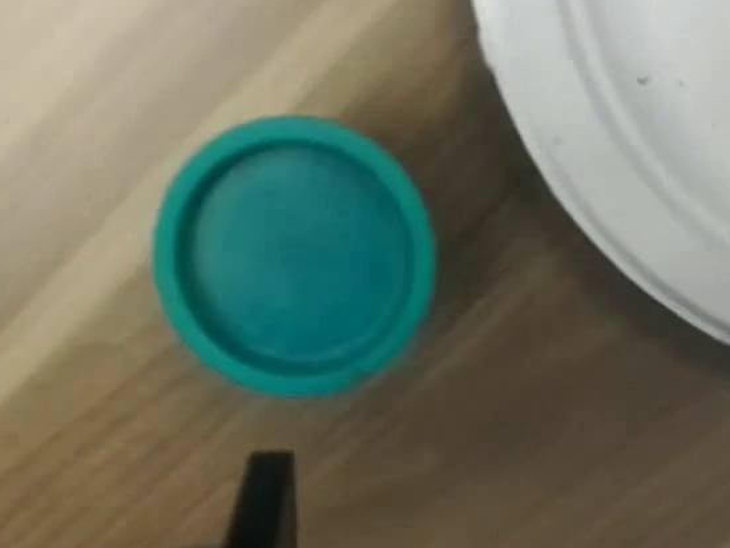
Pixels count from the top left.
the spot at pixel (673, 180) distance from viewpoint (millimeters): 214
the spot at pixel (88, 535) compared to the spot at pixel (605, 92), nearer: spot at pixel (605, 92)
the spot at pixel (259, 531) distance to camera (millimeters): 127
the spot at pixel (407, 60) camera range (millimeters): 219
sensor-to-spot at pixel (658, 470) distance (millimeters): 240
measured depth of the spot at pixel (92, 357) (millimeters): 238
